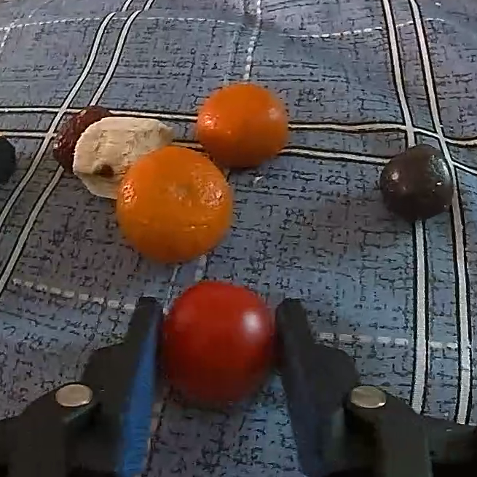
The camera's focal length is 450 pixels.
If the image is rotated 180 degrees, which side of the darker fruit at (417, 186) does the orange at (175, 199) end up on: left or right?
right
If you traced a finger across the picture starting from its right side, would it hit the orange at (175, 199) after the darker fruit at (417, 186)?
yes
